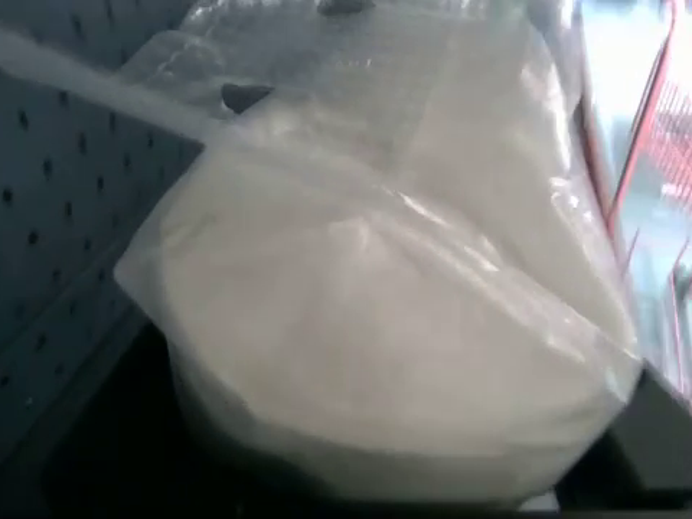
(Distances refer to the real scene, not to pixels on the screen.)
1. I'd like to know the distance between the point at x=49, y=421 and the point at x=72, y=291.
around 0.074 metres
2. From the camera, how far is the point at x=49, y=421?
around 0.256 metres
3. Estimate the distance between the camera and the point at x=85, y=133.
around 0.263 metres
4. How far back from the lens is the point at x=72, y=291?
around 0.268 metres
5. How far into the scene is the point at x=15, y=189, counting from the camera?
around 0.226 metres
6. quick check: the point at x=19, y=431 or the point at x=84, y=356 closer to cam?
the point at x=19, y=431
